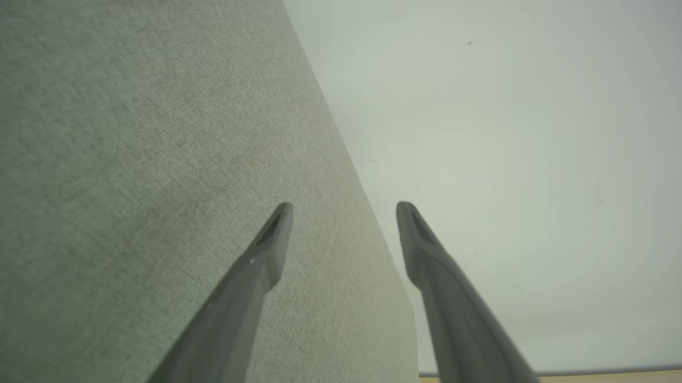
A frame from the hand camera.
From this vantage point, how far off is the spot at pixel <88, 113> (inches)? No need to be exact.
4 in
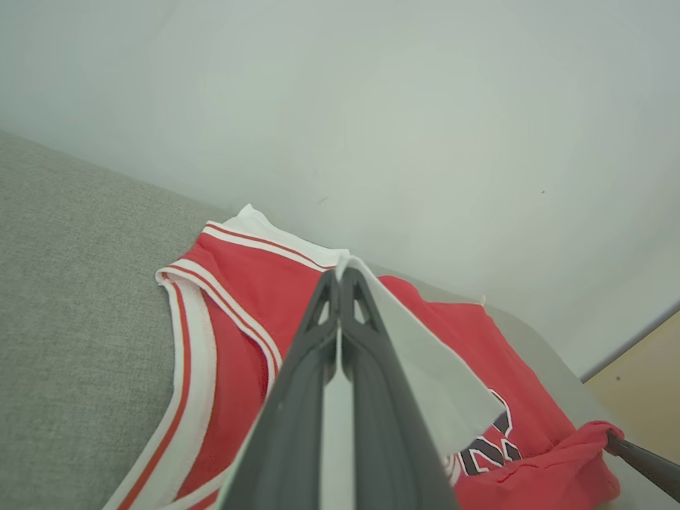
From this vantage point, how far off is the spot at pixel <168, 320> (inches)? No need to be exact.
8 in
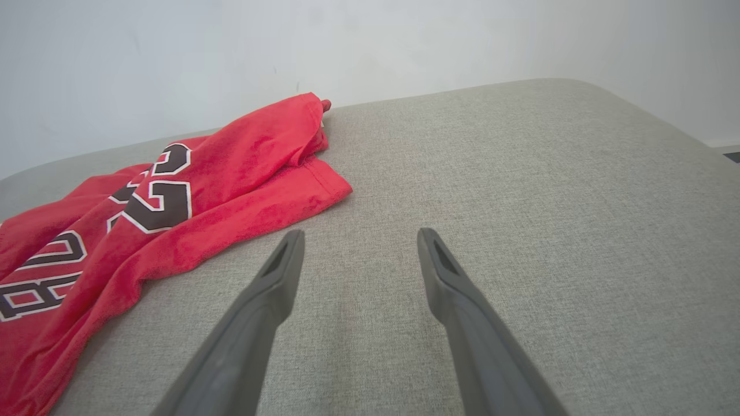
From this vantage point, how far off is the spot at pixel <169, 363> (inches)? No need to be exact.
6 in
